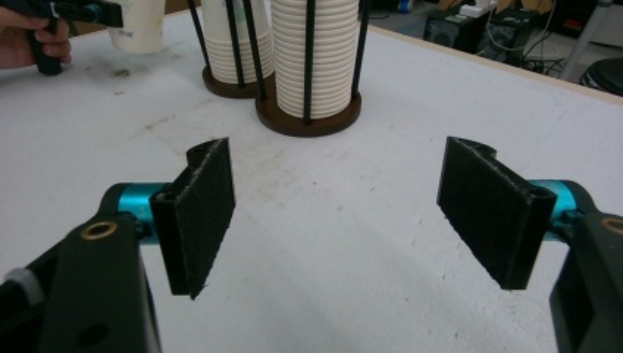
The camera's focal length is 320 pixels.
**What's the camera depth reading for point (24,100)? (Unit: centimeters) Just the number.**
35.3

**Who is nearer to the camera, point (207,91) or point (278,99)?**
point (278,99)

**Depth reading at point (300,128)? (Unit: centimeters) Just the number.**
28.7

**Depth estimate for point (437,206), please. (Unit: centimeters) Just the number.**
22.8

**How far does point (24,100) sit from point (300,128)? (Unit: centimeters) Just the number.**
32.0

